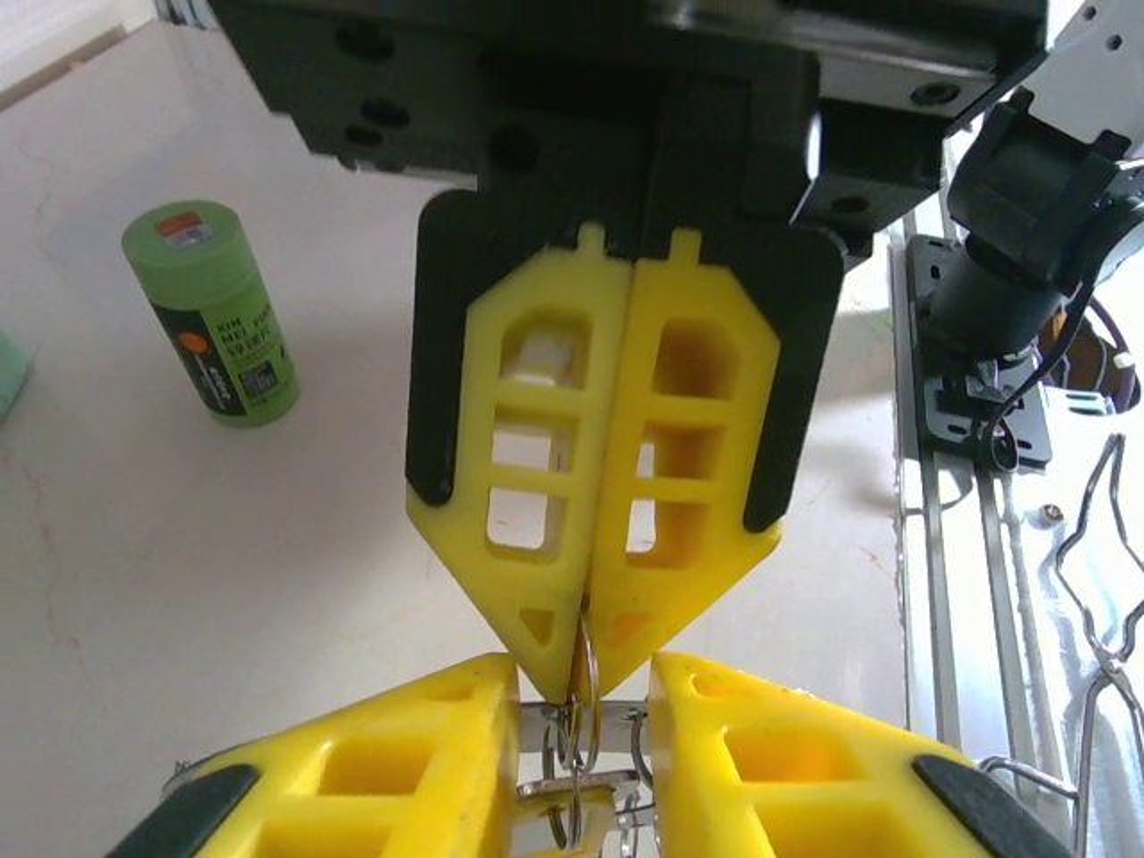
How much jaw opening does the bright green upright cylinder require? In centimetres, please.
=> 4.8 cm, roughly.
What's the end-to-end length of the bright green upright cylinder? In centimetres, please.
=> My estimate is 11.5 cm.
